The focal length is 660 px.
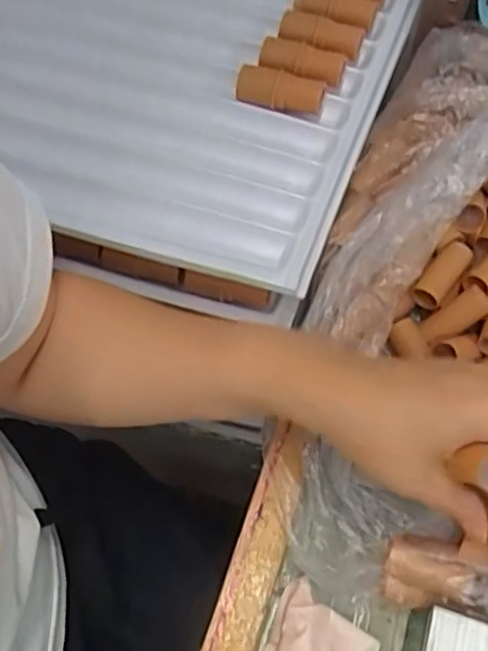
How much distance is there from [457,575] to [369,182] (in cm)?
26.0

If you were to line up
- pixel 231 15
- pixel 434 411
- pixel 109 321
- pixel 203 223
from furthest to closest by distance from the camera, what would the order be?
pixel 231 15, pixel 203 223, pixel 109 321, pixel 434 411

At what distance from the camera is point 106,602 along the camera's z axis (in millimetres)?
433

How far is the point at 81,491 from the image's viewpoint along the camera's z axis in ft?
1.53

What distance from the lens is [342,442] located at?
1.095ft

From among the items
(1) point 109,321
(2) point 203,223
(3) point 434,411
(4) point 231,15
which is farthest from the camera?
(4) point 231,15

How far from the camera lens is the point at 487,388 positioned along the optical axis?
321 mm

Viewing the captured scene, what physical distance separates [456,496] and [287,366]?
108 millimetres

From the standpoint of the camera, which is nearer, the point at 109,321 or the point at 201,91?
the point at 109,321

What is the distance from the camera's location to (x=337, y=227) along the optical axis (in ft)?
1.51

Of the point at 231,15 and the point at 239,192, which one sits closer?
the point at 239,192

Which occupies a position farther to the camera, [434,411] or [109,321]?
[109,321]

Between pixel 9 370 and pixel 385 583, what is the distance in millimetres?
250

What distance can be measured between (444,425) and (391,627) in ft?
0.47

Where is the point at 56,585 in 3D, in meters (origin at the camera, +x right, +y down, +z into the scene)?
(-0.123, 0.171, 0.414)

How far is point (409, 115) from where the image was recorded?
0.47 meters

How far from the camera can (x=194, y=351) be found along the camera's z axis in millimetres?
358

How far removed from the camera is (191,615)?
0.44m

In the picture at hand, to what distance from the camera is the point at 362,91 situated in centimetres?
46.2

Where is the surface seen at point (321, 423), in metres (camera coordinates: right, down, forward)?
(0.039, 0.050, 0.334)

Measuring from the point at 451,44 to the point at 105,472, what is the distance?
40.3 centimetres

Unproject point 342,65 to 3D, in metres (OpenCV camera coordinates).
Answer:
(0.064, -0.170, 0.458)
